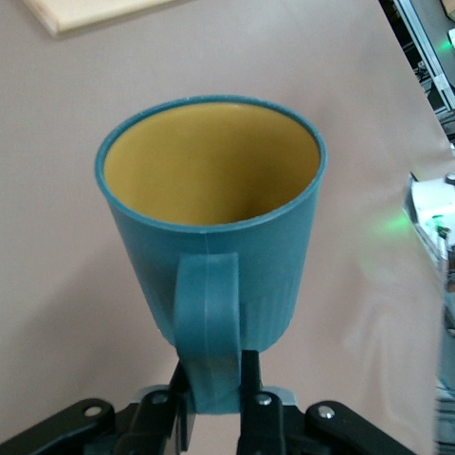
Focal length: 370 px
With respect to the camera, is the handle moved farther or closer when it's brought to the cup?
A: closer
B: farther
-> B: farther
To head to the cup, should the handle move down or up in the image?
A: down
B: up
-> B: up
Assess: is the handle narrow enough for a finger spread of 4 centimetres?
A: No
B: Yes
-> B: Yes
